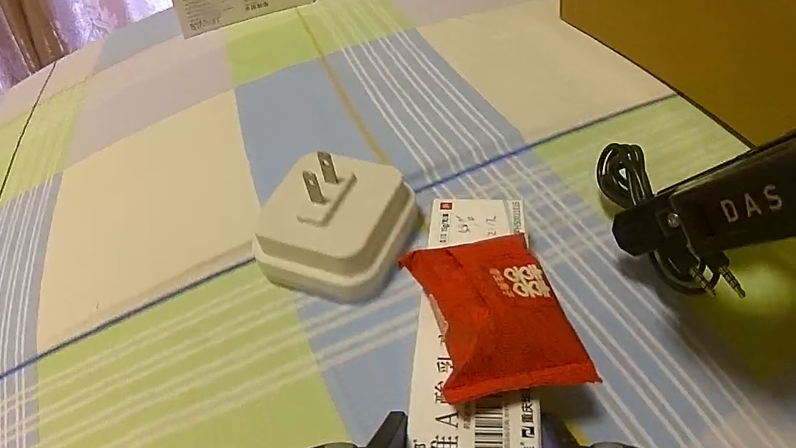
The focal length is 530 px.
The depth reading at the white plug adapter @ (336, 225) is 21.3 centimetres.
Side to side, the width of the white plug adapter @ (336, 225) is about 6.5 centimetres.
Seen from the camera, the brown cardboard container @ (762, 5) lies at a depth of 21.9 centimetres.
